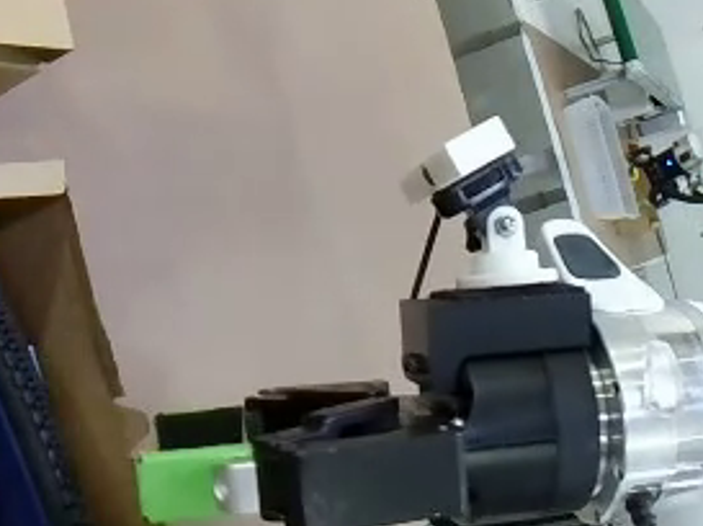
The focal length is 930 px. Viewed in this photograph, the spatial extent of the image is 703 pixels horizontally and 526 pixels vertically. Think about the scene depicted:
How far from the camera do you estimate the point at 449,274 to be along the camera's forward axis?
0.984 metres

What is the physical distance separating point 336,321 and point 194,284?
0.572ft

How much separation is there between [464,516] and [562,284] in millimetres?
96

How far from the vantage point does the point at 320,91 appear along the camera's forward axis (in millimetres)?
835

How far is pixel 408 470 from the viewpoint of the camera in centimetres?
29.6

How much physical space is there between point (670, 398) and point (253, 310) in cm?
38.2

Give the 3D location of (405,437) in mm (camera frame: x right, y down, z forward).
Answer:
(18, 56, 300)

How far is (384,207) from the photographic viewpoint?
89.2cm

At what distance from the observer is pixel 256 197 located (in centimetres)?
70.2

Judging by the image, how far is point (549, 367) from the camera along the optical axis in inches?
13.08

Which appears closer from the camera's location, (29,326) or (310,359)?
(29,326)

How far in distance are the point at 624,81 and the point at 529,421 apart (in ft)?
7.590

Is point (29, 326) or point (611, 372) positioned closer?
point (611, 372)

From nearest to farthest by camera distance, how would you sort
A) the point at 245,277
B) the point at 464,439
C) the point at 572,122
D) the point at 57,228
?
the point at 464,439, the point at 57,228, the point at 245,277, the point at 572,122

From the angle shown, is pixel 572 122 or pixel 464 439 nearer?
pixel 464 439

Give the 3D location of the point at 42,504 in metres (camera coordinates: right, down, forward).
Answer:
(-0.119, 0.090, 0.336)

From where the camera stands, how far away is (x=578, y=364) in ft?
1.094

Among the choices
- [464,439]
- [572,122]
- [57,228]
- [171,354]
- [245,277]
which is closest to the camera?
[464,439]

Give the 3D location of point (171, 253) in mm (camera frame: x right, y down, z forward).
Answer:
(-116, -7, 597)

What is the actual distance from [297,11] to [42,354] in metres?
0.509

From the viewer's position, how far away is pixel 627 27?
2.365 meters

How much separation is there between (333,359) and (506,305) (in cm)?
41.1

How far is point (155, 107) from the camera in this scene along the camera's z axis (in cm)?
62.3
